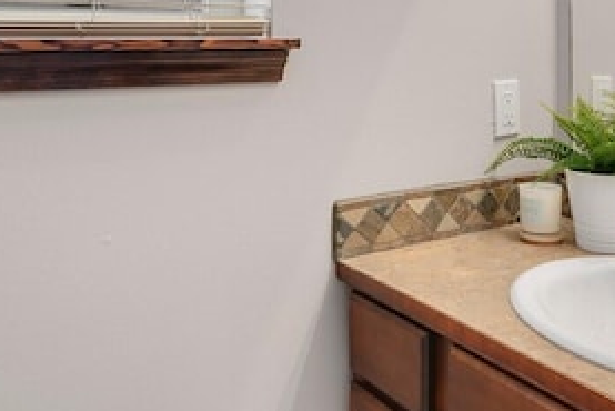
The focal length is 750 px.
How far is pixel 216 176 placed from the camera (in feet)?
4.10

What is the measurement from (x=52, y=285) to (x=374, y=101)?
615 millimetres

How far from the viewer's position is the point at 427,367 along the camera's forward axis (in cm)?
117

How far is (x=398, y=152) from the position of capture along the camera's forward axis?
4.64 feet

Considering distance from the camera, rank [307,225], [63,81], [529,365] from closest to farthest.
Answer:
[529,365] → [63,81] → [307,225]

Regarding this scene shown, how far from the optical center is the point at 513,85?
153 cm

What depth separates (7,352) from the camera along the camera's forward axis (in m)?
1.15

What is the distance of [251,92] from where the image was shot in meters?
1.25

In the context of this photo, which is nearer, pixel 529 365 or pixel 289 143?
pixel 529 365

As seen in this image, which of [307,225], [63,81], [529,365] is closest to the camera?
[529,365]

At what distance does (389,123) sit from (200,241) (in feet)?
1.35

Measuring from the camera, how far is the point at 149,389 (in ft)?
4.11

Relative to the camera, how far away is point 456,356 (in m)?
1.09

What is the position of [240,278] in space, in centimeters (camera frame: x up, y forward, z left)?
(-12, 130, 11)

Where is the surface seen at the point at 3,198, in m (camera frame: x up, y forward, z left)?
(0.01, 1.12, 0.42)

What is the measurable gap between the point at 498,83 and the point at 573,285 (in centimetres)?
49

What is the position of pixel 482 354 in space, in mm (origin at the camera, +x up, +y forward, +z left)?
(-202, 1032, -243)

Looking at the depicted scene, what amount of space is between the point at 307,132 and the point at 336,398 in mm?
492

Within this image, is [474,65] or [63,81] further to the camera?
[474,65]

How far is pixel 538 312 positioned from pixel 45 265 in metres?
0.71

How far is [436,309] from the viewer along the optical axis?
1.11 meters

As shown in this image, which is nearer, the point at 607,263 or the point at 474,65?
the point at 607,263

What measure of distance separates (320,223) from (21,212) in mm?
486
